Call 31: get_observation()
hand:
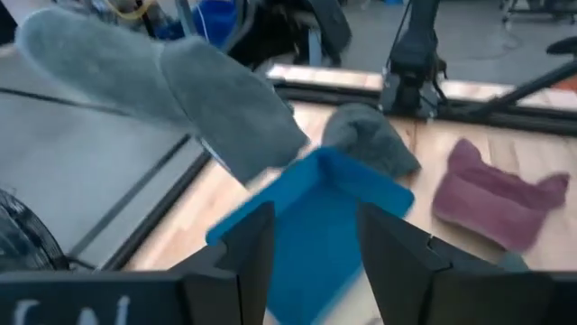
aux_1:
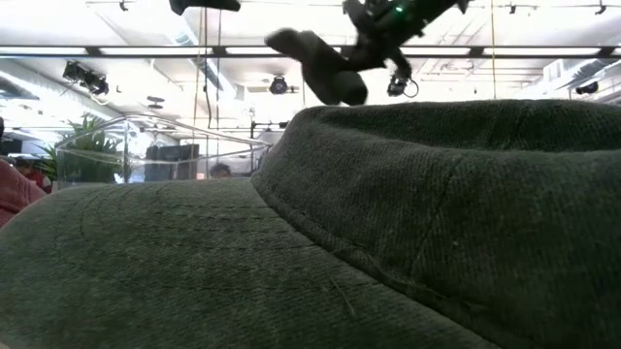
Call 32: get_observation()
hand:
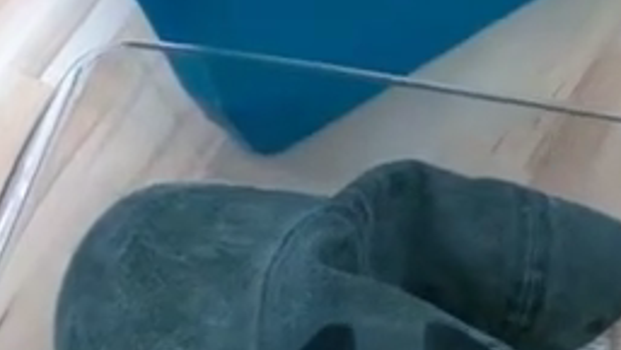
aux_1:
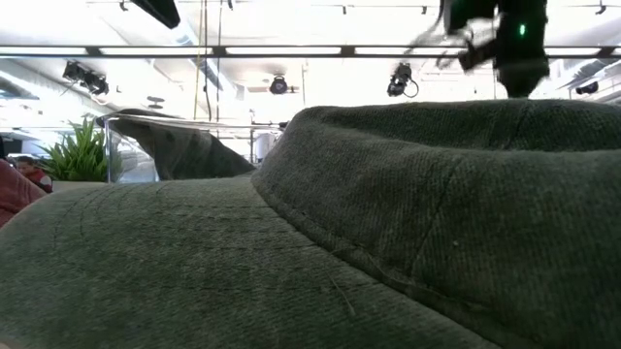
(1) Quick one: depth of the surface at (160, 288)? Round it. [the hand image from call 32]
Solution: 0.3 metres.
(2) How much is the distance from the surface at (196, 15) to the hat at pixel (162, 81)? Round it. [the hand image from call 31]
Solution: 3.2 metres.
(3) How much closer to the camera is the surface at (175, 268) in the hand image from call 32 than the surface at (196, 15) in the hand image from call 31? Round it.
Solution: 2.6 metres.
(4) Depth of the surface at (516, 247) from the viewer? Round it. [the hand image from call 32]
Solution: 0.3 metres.
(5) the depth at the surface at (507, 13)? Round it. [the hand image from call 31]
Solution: 3.3 metres.
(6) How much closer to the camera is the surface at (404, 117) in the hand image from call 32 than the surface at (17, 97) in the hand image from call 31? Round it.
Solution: 2.5 metres.
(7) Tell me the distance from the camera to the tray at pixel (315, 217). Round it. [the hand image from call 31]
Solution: 0.5 metres.
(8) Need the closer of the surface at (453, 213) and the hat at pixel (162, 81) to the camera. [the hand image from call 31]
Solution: The hat at pixel (162, 81).
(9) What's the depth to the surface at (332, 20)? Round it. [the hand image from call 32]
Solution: 0.4 metres.
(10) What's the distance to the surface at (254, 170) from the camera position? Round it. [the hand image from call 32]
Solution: 0.4 metres.
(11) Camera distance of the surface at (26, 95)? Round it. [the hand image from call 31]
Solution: 2.9 metres.
